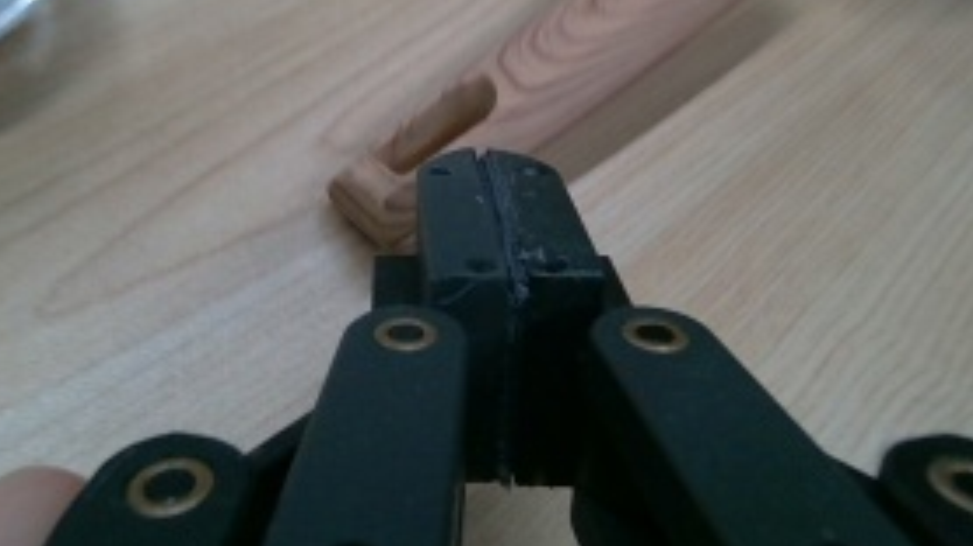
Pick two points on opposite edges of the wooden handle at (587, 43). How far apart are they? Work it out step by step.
Actual size: about 1.8 cm
Edges: (558, 2), (619, 87)
Size in the image = sqrt((619 - 558)^2 + (87 - 2)^2) = 105 px
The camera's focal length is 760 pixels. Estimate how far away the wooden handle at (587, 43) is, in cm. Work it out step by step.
Depth = focal length * actual size / size in the image = 760 * 1.8 / 105 = 13.0 cm
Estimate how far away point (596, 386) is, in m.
0.070
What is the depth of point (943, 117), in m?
0.162
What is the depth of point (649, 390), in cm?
6.3
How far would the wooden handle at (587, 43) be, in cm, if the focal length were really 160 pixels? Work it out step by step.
Depth = focal length * actual size / size in the image = 160 * 1.8 / 105 = 2.7 cm
